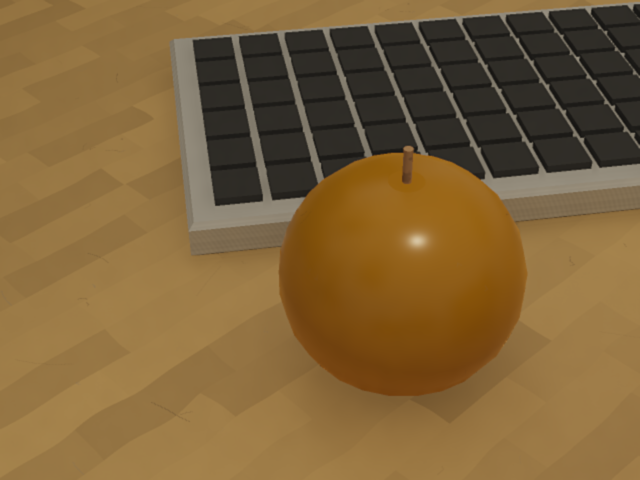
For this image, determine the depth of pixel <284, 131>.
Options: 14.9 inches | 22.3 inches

14.9 inches

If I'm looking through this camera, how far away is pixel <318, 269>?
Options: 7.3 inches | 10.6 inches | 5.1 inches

10.6 inches

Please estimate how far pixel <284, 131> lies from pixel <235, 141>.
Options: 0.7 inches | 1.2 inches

0.7 inches

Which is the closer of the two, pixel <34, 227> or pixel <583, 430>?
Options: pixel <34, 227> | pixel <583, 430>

pixel <583, 430>

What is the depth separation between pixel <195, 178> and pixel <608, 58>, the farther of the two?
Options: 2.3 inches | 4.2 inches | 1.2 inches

2.3 inches

